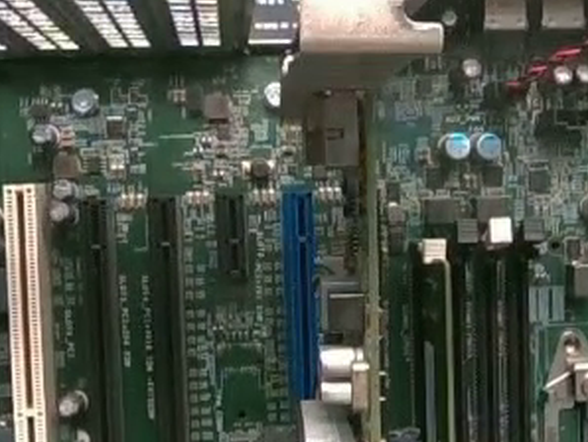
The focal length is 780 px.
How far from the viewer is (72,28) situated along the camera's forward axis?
19.9 cm

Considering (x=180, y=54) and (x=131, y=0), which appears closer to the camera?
(x=131, y=0)

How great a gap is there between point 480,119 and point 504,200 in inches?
1.07

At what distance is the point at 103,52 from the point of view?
23.3 cm

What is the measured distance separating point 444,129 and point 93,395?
5.44 inches

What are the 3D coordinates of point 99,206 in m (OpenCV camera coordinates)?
(-0.058, -0.004, 0.231)

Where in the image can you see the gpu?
(340,310)

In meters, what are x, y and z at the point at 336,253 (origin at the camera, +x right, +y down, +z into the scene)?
(0.013, 0.010, 0.245)

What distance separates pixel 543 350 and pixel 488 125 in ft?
0.247

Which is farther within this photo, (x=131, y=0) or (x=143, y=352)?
(x=143, y=352)

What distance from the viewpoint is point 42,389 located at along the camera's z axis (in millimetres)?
227

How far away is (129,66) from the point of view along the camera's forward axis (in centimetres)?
24.0

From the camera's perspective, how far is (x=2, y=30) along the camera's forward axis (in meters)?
0.198

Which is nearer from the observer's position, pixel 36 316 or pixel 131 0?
pixel 131 0

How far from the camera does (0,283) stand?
0.232m

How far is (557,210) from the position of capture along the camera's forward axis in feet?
0.825

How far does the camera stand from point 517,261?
0.801ft

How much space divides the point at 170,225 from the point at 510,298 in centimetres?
10.9
